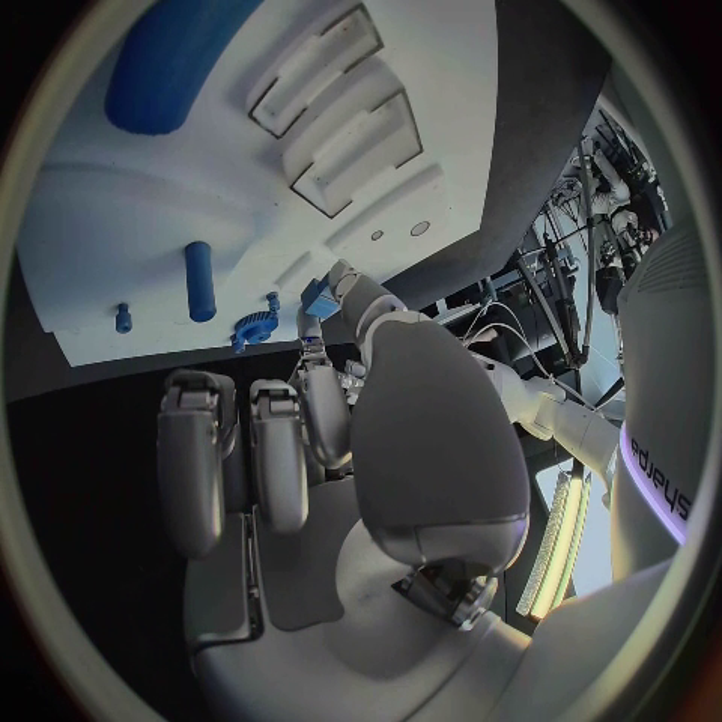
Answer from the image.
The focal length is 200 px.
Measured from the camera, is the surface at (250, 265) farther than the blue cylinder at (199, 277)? yes
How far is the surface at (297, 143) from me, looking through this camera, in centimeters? Roughly 7.7 cm from the viewpoint.
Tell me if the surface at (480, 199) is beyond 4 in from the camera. yes
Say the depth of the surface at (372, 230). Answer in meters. 0.167 m, roughly.
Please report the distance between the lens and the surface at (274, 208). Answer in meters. Around 0.115 m.
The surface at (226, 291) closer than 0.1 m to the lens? no
